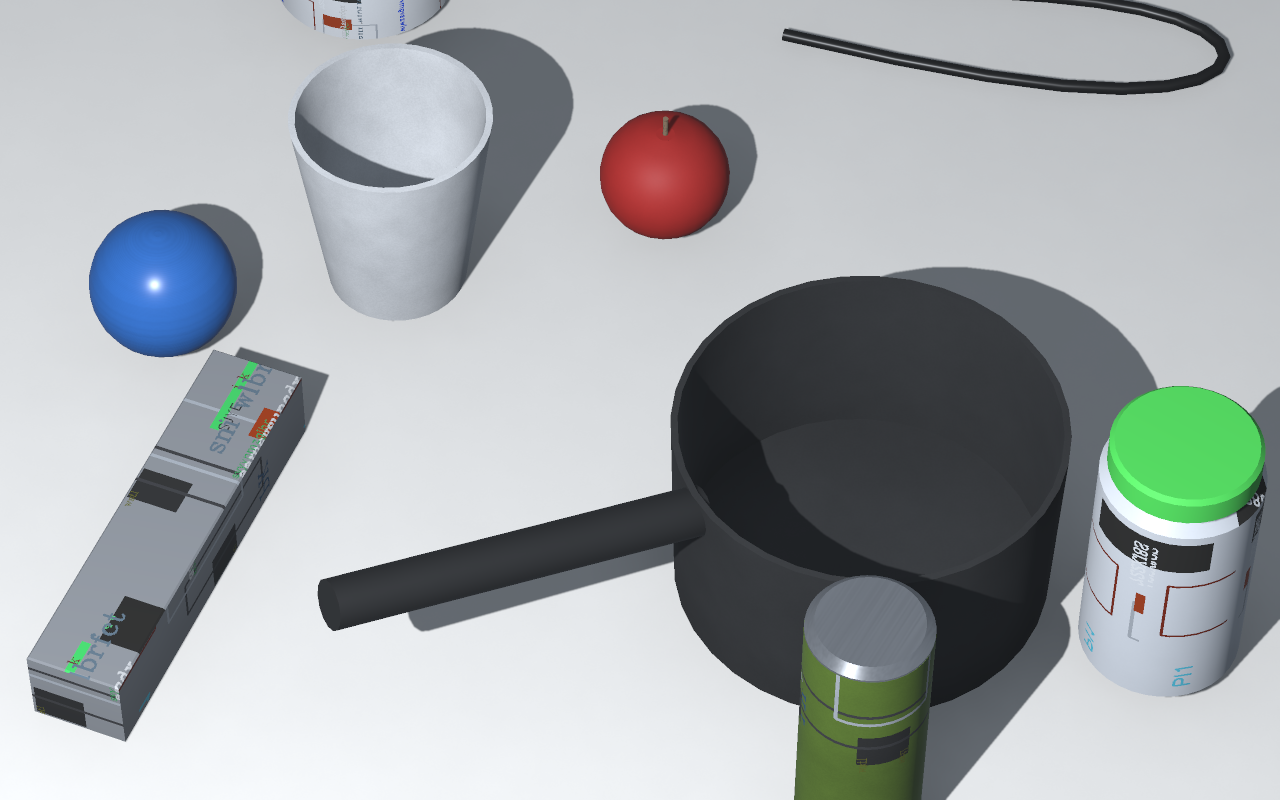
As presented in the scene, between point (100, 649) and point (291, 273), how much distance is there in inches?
10.15

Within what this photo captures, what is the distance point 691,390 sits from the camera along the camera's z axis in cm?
200.3

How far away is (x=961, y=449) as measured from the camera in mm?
2084

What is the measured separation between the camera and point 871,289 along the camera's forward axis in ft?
6.662

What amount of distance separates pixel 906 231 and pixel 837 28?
0.443 ft

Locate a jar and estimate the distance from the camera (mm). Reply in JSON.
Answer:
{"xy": [1172, 541], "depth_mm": 1913}

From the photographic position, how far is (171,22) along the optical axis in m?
2.257

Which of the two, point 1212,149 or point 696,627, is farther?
point 1212,149

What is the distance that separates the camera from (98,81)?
2231mm

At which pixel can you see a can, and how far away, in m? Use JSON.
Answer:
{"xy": [865, 692], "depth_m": 1.851}

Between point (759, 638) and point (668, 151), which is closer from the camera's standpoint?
point (759, 638)

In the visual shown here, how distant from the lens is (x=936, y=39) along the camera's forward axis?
7.391 feet

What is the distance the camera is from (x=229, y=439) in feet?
6.691

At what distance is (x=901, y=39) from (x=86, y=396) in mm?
439

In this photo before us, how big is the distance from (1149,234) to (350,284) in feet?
1.225

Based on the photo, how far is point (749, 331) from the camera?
6.645 ft

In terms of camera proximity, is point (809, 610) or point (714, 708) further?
point (714, 708)

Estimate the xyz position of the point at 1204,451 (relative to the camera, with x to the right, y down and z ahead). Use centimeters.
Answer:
(23.2, 2.1, 191.5)

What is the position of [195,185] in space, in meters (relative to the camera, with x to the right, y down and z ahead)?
(-0.209, -0.101, 2.188)
